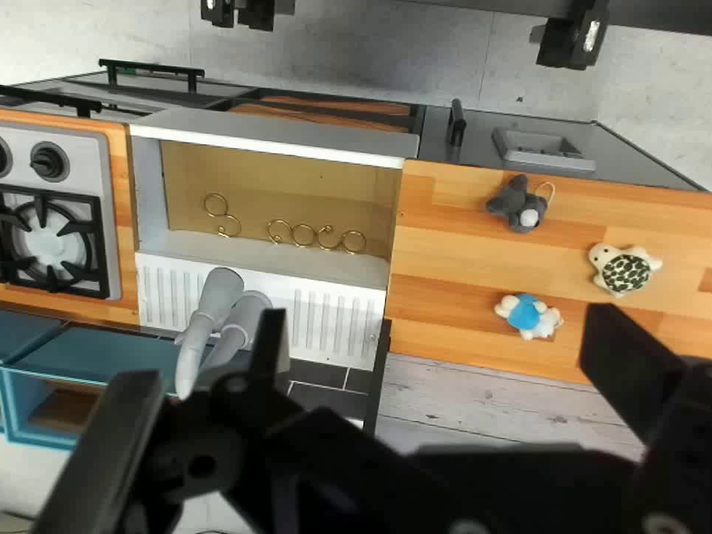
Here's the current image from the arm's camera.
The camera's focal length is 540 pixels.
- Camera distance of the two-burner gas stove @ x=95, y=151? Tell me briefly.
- Roughly 660 mm.
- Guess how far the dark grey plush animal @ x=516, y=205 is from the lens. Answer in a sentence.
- That's 563 mm.
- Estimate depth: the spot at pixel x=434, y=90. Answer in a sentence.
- That's 1155 mm.
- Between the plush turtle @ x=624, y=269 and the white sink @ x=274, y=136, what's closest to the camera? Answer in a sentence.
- I'd say the plush turtle.
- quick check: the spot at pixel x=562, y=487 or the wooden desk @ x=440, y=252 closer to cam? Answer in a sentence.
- That would be the spot at pixel x=562, y=487.
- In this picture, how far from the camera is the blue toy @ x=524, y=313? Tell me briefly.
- Around 624 mm.
